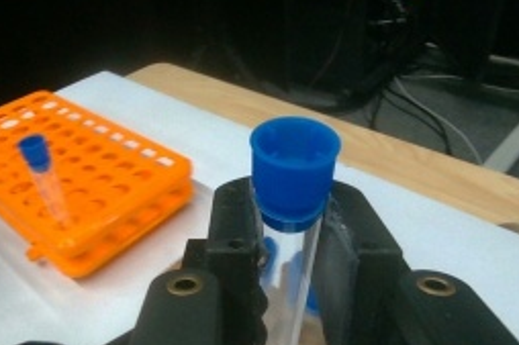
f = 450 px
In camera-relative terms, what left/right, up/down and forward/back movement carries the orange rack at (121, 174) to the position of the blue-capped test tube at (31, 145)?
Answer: 1.2 inches left; 0.5 inches up; 3.5 inches back
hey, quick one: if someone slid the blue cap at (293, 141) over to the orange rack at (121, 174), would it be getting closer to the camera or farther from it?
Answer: farther
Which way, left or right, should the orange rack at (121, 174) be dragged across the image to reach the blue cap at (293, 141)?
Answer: right
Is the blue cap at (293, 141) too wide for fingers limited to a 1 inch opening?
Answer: no
